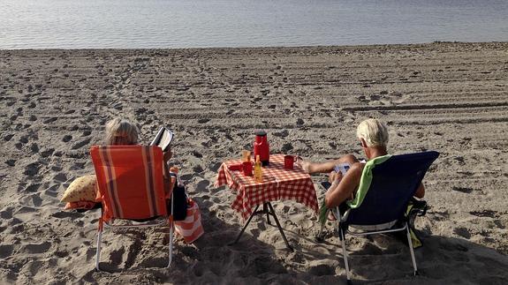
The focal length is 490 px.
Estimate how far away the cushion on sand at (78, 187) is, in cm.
406.2
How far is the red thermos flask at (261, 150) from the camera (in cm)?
421.1
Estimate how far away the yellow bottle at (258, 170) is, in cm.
390.6
